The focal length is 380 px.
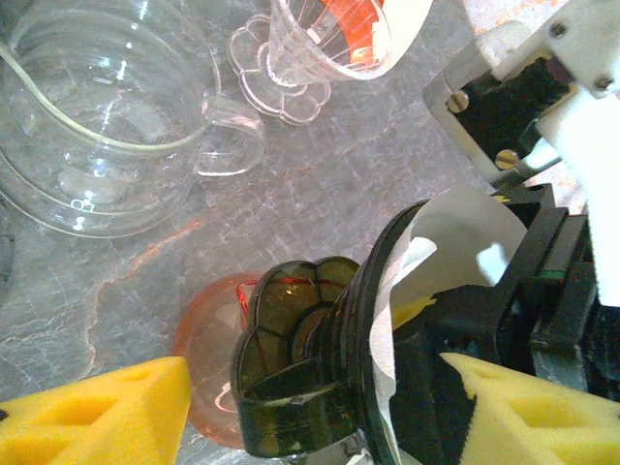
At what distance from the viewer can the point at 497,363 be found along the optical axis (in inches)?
3.65

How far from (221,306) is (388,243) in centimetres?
15.9

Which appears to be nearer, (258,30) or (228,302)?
(228,302)

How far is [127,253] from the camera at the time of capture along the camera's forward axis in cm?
22.3

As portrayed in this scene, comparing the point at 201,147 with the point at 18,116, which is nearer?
the point at 18,116

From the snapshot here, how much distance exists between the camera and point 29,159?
0.205m

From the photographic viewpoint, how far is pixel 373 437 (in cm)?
9.0

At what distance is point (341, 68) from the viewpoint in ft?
0.810

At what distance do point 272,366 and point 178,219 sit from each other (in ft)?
0.428

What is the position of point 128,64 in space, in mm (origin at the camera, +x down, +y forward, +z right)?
(-113, 252, -118)

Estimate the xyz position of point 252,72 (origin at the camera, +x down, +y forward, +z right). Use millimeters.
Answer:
(-128, 301, -42)

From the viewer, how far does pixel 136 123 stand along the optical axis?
0.245 metres

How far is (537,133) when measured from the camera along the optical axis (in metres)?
0.097

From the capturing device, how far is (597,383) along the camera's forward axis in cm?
9.3

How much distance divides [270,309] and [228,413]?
0.343ft

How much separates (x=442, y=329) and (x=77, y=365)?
0.607 feet

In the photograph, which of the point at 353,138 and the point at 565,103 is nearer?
the point at 565,103

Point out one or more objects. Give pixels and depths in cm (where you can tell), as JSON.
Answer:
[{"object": "dripper", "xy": [299, 378]}, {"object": "filter", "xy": [455, 229], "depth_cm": 13.1}]
